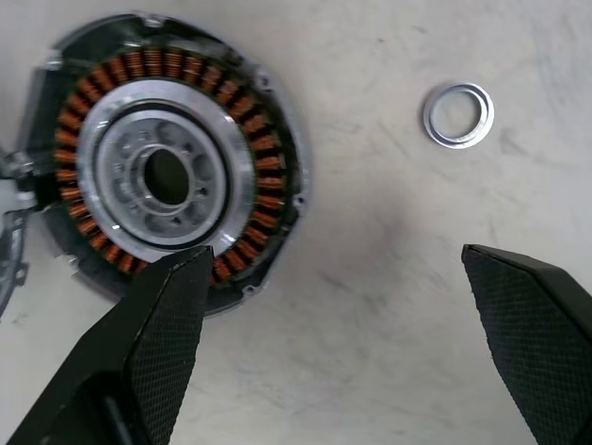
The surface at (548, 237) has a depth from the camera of 12 centimetres.
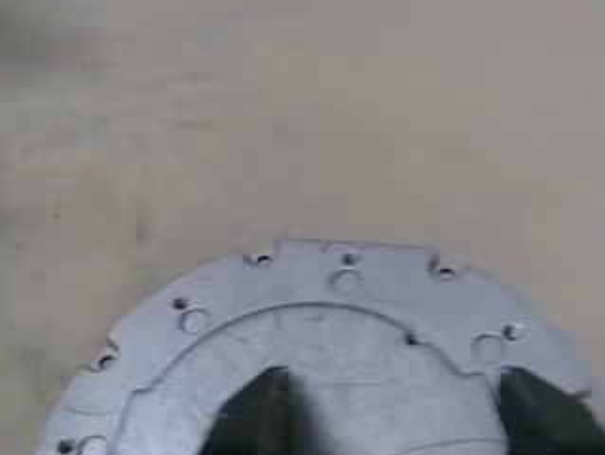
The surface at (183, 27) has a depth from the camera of 22 centimetres.
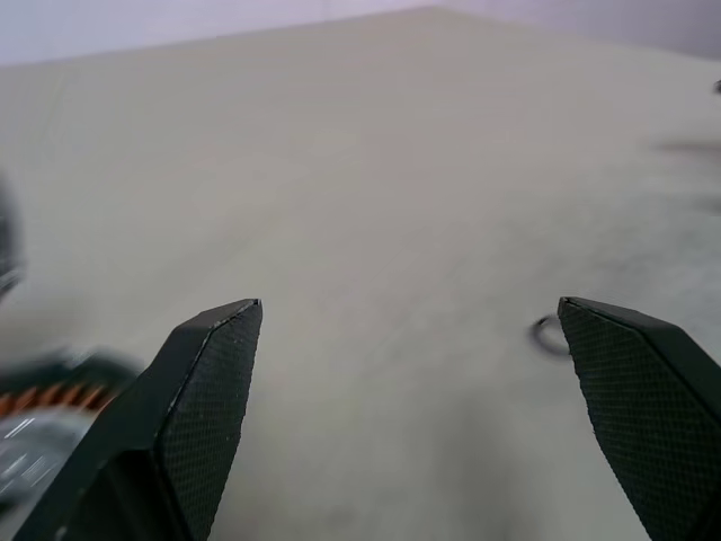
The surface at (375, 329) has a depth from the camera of 17 centimetres.
